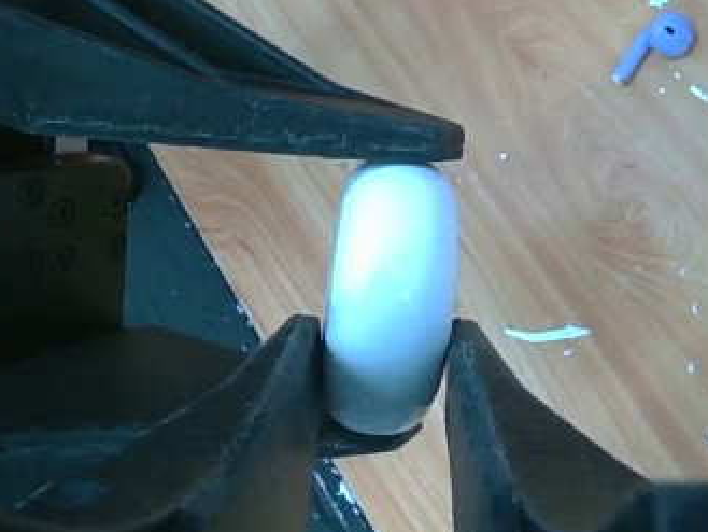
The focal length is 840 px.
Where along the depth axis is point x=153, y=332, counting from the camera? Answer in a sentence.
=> The scene depth at point x=153, y=332 is 19.3 centimetres.
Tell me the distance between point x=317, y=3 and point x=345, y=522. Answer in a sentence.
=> Point x=317, y=3 and point x=345, y=522 are 23.1 centimetres apart.
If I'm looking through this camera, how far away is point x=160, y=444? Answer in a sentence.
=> Seen from the camera, point x=160, y=444 lies at a depth of 9.3 centimetres.
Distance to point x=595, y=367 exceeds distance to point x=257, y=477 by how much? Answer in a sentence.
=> The difference in camera distance, point x=595, y=367 minus point x=257, y=477, is 22.6 centimetres.
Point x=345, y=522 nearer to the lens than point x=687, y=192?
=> No.
